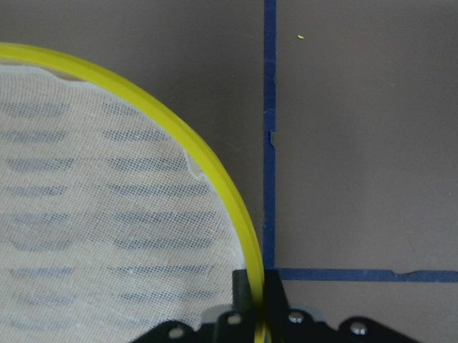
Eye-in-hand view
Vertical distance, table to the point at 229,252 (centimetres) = 10.9
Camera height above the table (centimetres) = 27.4
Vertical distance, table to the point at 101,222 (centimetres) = 10.6
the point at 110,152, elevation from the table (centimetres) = 11.0
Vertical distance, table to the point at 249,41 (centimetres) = 0.0
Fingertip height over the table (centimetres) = 11.6
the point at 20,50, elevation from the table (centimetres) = 13.6
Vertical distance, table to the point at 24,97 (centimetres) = 11.8
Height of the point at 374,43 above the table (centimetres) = 0.0
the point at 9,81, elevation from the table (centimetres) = 12.1
